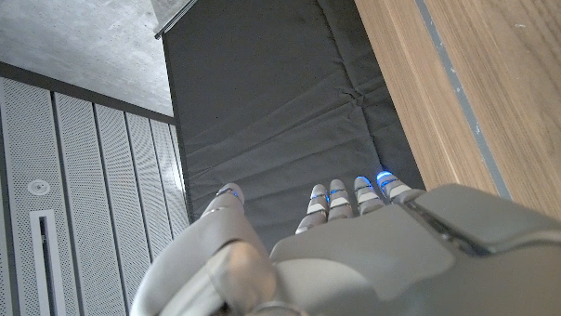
**Give me the depth of the spot at pixel column 71, row 84.**
125.0 centimetres

**Give me the depth of the spot at pixel column 252, row 25.**
84.8 centimetres

**Give me the depth of the spot at pixel column 324, row 59.**
69.3 centimetres

**Give me the depth of the spot at pixel column 294, row 183.**
71.4 centimetres

**Give me the depth of the spot at pixel column 246, row 170.**
80.1 centimetres

**Give me the depth of the spot at pixel column 56, row 125.**
112.4 centimetres

**Depth estimate for the spot at pixel column 121, row 292, please.**
114.2 centimetres

**How far does the spot at pixel column 294, row 183 sit from the spot at pixel column 324, row 59?**
39.5 centimetres

